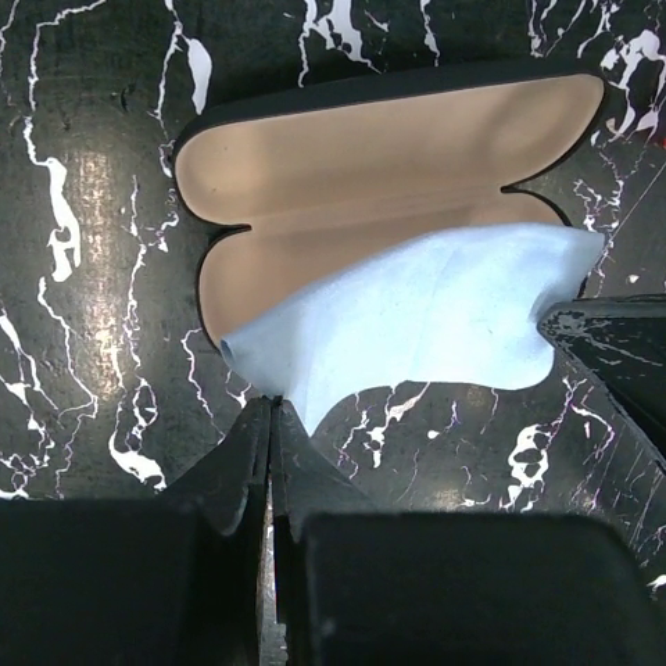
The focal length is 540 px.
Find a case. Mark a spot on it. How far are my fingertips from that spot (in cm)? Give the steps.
Where the fingertips would meet: at (269, 408), depth ≈ 14.9 cm
Case: at (332, 174), depth ≈ 21.1 cm
Ahead = object depth − fingertip depth = 21.1 − 14.9 = 6.2 cm
Right of the fingertips ≈ 2.4 cm
Down from the fingertips ≈ -8.3 cm
Straight-line distance = √(ahead² + right² + down²) = √(6.2² + 2.4² + (-8.3)²) = 10.6 cm
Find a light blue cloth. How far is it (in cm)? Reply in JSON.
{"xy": [446, 305], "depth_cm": 16.0}
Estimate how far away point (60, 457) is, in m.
0.277
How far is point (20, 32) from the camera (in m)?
0.198
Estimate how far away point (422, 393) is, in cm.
28.2
